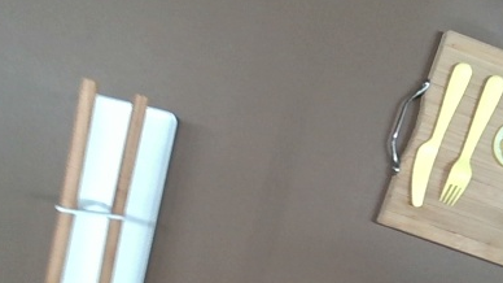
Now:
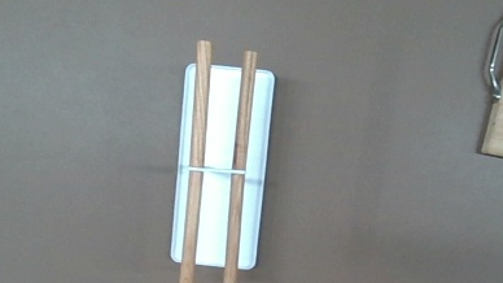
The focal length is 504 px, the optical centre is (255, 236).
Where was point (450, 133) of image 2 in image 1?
[348, 198]
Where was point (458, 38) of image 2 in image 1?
[365, 107]
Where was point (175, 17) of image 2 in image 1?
[82, 44]
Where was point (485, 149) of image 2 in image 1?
[380, 220]
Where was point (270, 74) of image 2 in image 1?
[172, 116]
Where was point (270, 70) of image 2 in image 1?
[173, 112]
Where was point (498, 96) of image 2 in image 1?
[397, 170]
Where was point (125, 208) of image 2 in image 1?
[5, 232]
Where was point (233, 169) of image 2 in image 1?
[111, 213]
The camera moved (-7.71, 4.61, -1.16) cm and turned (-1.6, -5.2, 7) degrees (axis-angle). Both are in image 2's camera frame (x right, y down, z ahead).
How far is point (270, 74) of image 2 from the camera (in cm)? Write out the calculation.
In image 1: (172, 116)
Lens distortion: small
Corrected for the turn = (172, 116) rotated by (1.6, 5.2, -7) degrees = (203, 111)
Shift in x = 203 - 270 = -67 px
Pixels from centre = 203 - 255 = -52 px
Depth = (focal length * move right - pixels from centre * move ahead) / shift = (504 * (-7.71) - (-52) * (-1.16)) / (-67) = (-3885.84 - 60.32) / (-67) = -3946.16 / (-67) = 58.9 cm
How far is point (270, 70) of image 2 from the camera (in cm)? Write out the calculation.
In image 1: (173, 112)
Lens distortion: small
Corrected for the turn = (173, 112) rotated by (1.6, 5.2, -7) degrees = (204, 107)
Shift in x = 204 - 270 = -66 px
Pixels from centre = 204 - 255 = -51 px
Depth = (focal length * move right - pixels from centre * move ahead) / shift = (504 * (-7.71) - (-51) * (-1.16)) / (-66) = (-3885.84 - 59.16) / (-66) = -3945 / (-66) = 59.8 cm
